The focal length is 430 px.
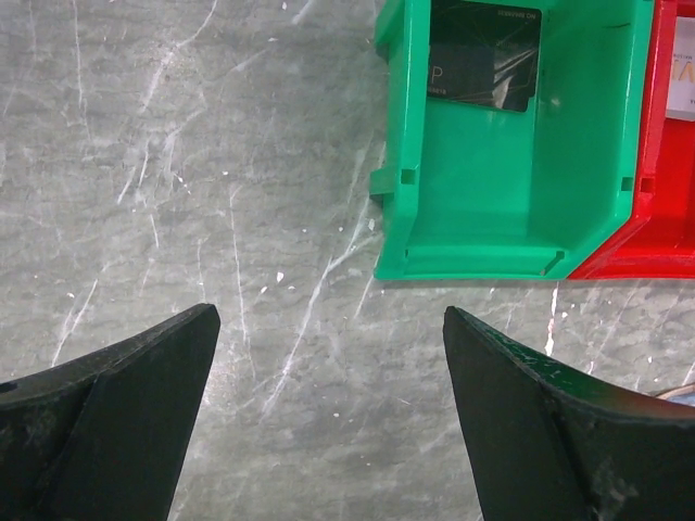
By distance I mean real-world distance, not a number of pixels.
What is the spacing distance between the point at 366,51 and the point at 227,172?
0.370 ft

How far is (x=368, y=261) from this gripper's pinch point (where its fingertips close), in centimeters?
13.0

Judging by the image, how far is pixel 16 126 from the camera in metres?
0.241

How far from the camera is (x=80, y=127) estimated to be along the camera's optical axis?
0.245 metres

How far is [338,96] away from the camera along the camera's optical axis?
10.29 inches

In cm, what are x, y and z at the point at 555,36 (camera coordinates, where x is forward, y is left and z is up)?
(25.6, -12.7, 13.8)

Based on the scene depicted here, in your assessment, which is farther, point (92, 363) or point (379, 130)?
point (379, 130)

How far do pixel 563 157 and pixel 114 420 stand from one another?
0.258m

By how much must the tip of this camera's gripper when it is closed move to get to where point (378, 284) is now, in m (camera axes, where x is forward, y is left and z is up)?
(0.131, -0.020, 0.005)

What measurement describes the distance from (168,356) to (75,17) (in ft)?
0.765

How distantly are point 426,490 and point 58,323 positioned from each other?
0.270 meters

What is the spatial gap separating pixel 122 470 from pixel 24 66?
254 millimetres

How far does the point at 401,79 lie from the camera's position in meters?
0.194

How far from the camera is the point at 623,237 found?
0.222 m

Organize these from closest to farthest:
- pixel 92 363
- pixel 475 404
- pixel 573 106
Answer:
pixel 92 363
pixel 475 404
pixel 573 106

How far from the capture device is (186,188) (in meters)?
0.257

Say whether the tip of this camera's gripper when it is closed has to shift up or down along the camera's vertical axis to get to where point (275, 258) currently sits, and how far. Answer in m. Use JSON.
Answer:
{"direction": "up", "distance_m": 0.022}

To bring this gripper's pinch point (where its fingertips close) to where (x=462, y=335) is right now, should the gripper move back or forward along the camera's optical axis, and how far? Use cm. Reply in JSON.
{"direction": "back", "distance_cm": 2.1}

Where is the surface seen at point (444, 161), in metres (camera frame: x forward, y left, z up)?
(0.273, -0.063, 0.066)

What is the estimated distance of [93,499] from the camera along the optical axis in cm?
7.9

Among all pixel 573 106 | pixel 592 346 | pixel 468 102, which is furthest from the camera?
pixel 592 346

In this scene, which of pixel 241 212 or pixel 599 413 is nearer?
pixel 599 413

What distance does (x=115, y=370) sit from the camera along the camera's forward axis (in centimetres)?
8.5

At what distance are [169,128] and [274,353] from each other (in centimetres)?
15.3

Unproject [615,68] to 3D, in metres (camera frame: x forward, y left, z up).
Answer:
(0.210, -0.134, 0.097)

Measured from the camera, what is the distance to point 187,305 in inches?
10.47
